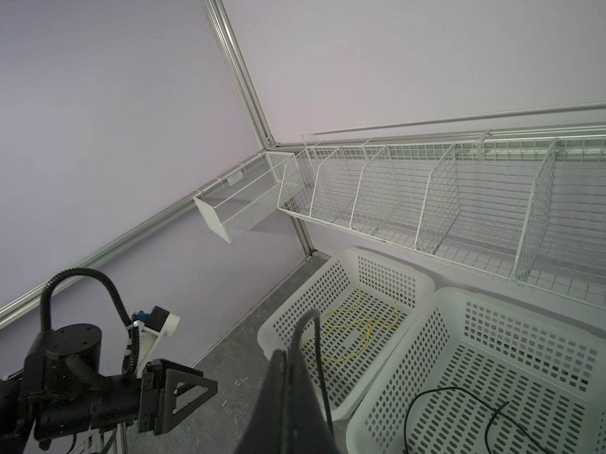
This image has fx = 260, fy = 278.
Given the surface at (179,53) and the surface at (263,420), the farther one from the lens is the surface at (179,53).
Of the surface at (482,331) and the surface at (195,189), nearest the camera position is the surface at (482,331).
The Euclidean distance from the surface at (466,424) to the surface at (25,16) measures 103.7 cm.
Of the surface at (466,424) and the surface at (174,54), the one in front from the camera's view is the surface at (466,424).
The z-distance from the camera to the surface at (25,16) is 43.0 cm.
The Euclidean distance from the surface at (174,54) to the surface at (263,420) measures 76.1 cm.
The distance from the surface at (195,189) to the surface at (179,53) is 32.1 cm.
